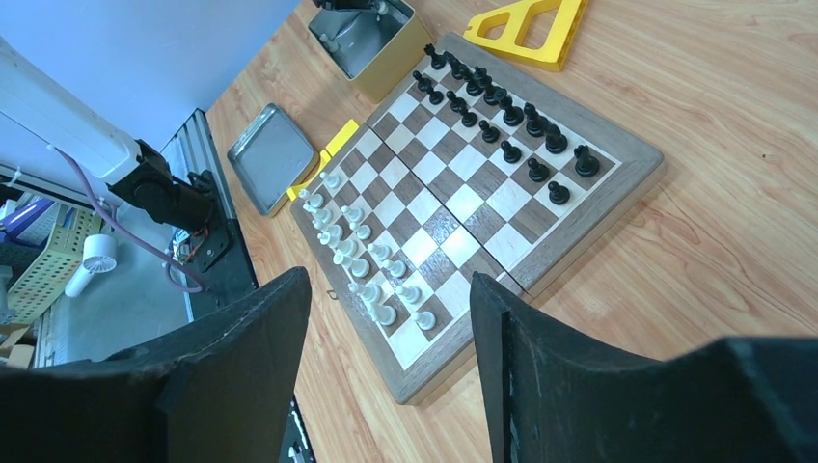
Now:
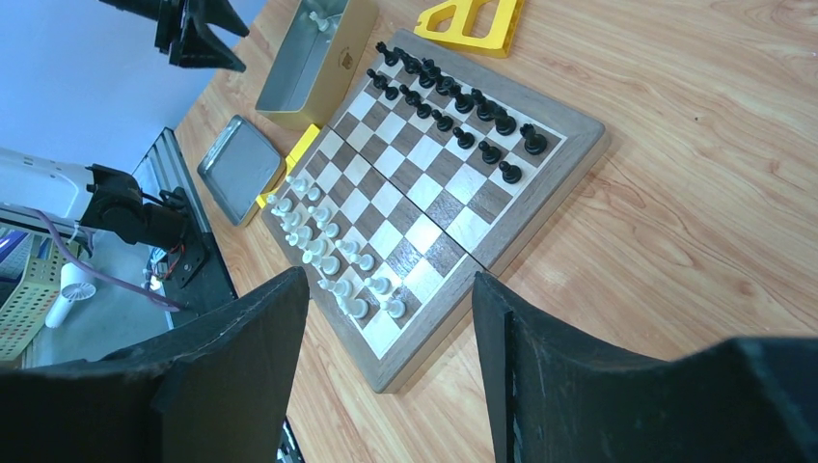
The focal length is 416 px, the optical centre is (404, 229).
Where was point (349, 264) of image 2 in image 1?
[379, 269]
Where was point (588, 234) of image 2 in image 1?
[635, 265]
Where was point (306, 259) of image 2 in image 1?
[337, 260]
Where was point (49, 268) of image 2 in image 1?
[73, 238]
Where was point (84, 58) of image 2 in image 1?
[125, 33]
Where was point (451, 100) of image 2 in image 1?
[500, 111]
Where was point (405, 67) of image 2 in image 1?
[453, 72]
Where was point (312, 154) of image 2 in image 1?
[347, 152]
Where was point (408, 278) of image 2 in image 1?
[441, 290]
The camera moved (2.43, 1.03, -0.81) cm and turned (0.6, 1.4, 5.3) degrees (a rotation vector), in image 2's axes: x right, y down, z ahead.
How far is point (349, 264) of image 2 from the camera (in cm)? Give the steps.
Match in image 1: (379, 269)
Lens distortion: small
Corrected for the turn = (379, 269) rotated by (-0.6, -1.4, -5.3) degrees = (373, 276)
Shift in x = 373 - 349 = 24 px
Pixels from centre = 373 - 404 = -31 px
Depth = (focal length * move right - pixels from centre * move ahead) / shift = (416 * 2.43 - (-31) * (-0.81)) / 24 = (1010.88 - 25.11) / 24 = 985.77 / 24 = 41.1 cm
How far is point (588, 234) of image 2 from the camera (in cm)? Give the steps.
Match in image 1: (635, 265)
Lens distortion: small
Corrected for the turn = (635, 265) rotated by (-0.6, -1.4, -5.3) degrees = (625, 248)
Shift in x = 625 - 588 = 37 px
Pixels from centre = 625 - 404 = 221 px
Depth = (focal length * move right - pixels from centre * move ahead) / shift = (416 * 2.43 - 221 * (-0.81)) / 37 = (1010.88 - (-179.01)) / 37 = 1189.89 / 37 = 32.2 cm
